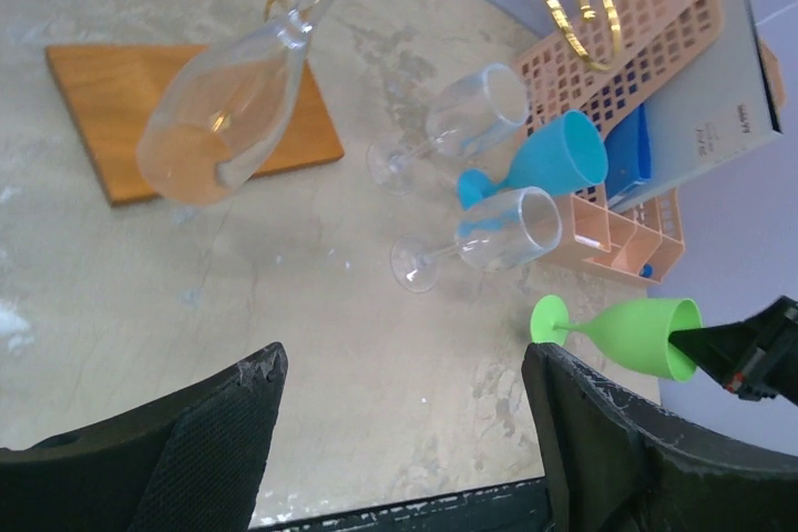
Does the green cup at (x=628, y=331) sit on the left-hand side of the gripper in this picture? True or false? False.
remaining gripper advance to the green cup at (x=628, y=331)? Approximately 201 mm.
